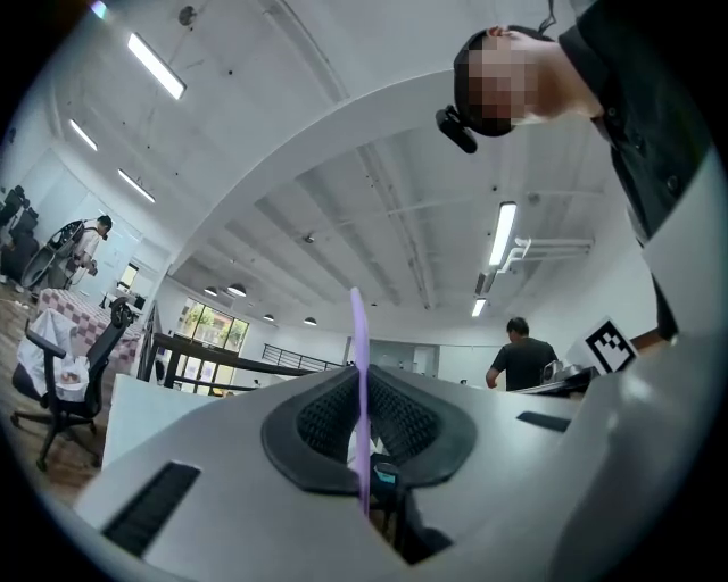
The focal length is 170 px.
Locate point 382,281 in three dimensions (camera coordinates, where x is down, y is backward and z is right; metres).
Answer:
(-0.173, -4.907, 0.580)

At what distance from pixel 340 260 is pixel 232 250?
3.425m

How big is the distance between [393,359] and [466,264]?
414.4 centimetres

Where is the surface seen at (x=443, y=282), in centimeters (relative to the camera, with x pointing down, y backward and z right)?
(-12.5, -419.0, 207.8)

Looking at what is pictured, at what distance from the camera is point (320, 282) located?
19.307 feet

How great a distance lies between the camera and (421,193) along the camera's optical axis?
214.2 cm

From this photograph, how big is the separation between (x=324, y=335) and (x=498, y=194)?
7018mm

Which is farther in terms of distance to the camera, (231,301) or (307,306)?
(307,306)

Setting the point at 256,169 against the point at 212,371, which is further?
the point at 212,371

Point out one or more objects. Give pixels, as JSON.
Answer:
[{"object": "straw", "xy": [362, 366]}]

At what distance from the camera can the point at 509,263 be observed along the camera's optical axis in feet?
6.835

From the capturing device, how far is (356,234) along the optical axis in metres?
3.414

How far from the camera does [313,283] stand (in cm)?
601.5

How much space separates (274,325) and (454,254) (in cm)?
818.6

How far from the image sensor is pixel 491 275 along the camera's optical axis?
244.1cm

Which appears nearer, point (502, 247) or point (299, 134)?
point (299, 134)

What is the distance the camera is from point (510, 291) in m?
3.544

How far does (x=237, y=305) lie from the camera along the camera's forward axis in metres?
6.253
